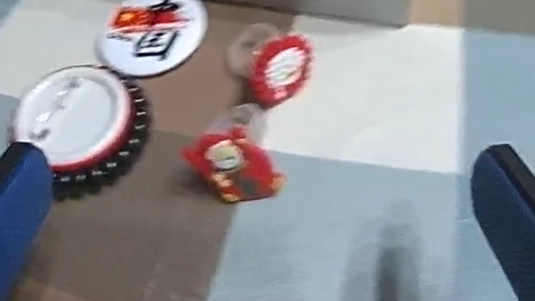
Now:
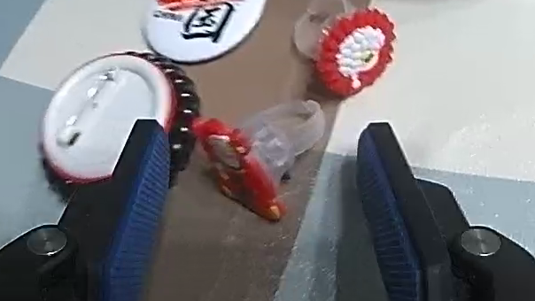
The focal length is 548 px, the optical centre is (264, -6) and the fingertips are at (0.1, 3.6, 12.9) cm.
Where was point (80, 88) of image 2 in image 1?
[48, 92]
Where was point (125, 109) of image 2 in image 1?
[88, 111]
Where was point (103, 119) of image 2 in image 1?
[69, 119]
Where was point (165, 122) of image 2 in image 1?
[121, 125]
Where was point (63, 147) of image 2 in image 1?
[35, 140]
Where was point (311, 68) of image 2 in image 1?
[242, 83]
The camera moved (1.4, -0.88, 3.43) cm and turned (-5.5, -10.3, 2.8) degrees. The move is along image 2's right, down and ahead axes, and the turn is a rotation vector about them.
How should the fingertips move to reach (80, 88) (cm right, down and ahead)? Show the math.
Same point in image 1: (48, 92)
Lens distortion: too large to triangulate
Depth ~ 15.4 cm
Right of the camera ~ -5.5 cm
Down from the camera ~ 2.8 cm
Offset = (right, down, depth) - fingertips = (-5.5, 2.8, 15.4) - (0.1, 3.6, 12.9) = (-5.6, -0.8, 2.5) cm
Between the fingers? no
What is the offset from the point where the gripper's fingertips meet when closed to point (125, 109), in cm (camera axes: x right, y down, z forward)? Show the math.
Same point in image 1: (88, 111)
Lens distortion: noticeable, but triangulation still works here
With the camera's turn undone = (88, 111) rotated by (5.5, 10.3, -2.8) degrees = (198, 59)
Parallax in x = 198 - 125 = 73 px
Pixels from centre = 198 - 264 = -66 px
Depth = (focal length * move right - pixels from centre * move ahead) / parallax = (548 * 1.4 - (-66) * 3.43) / 73 = (767.2 - (-226.38)) / 73 = 993.58 / 73 = 13.6 cm
Right of the camera ~ -3.6 cm
Down from the camera ~ 3.0 cm
Offset = (right, down, depth) - fingertips = (-3.6, 3.0, 13.6) - (0.1, 3.6, 12.9) = (-3.7, -0.6, 0.7) cm
Between the fingers? maybe
